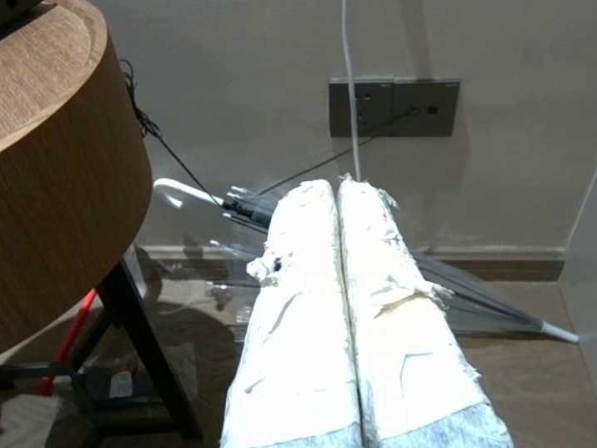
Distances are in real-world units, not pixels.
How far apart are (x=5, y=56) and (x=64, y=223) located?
171 mm

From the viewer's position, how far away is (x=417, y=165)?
825 millimetres

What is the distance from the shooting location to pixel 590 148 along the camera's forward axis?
0.779 metres

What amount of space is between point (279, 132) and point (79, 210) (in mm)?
429

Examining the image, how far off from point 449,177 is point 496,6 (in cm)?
27.1

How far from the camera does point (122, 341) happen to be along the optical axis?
955 mm

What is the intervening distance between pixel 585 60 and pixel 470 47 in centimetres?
14.8

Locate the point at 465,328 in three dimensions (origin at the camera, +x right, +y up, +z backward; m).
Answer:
(0.274, -0.173, -0.882)

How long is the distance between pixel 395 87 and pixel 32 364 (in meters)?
0.738

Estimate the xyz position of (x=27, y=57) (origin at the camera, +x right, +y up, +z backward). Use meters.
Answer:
(-0.231, 0.141, -0.447)

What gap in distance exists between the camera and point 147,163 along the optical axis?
20.82 inches

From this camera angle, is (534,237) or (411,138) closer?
(411,138)

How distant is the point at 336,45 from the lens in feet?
2.262

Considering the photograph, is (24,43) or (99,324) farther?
(99,324)

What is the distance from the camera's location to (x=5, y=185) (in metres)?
0.348

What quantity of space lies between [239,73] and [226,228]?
308 millimetres

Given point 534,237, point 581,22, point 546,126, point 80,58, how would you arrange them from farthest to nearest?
1. point 534,237
2. point 546,126
3. point 581,22
4. point 80,58

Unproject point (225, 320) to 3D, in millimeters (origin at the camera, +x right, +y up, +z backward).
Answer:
(-135, -179, -974)

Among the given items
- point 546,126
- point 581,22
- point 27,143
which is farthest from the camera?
point 546,126

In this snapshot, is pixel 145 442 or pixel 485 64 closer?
pixel 485 64

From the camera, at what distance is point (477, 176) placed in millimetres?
831

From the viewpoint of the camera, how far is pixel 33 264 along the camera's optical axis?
1.277ft

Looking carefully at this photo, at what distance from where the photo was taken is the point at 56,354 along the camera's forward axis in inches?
35.19
